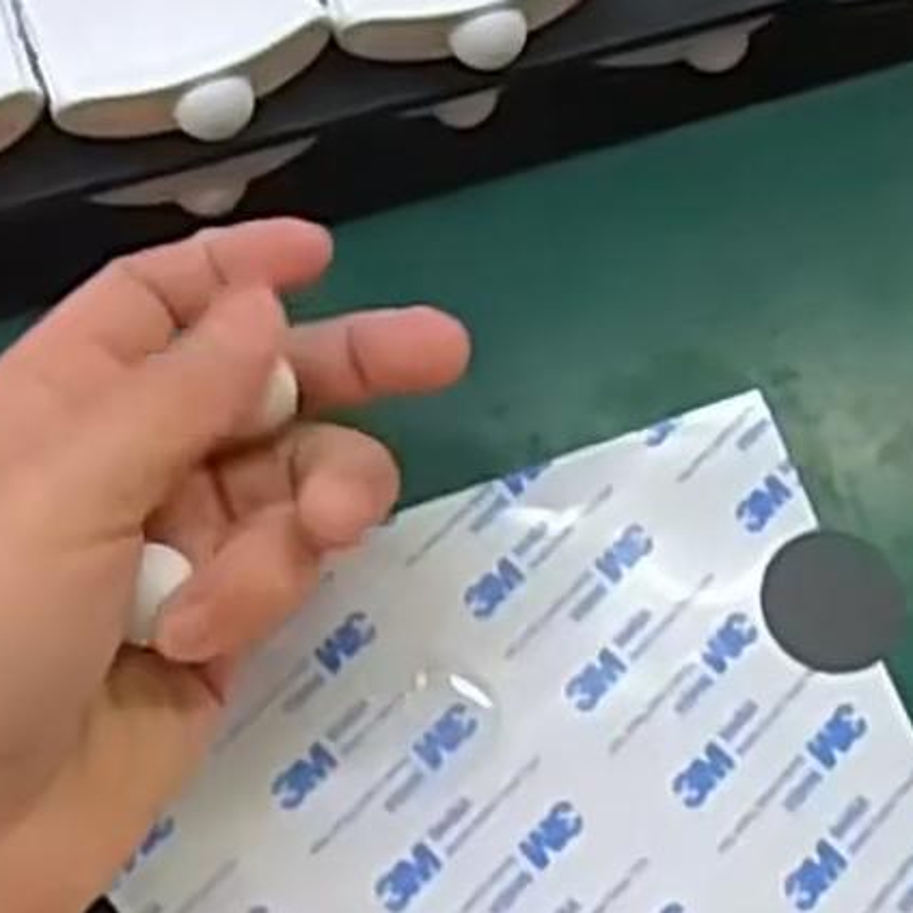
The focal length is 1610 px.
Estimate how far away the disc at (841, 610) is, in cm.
32.8
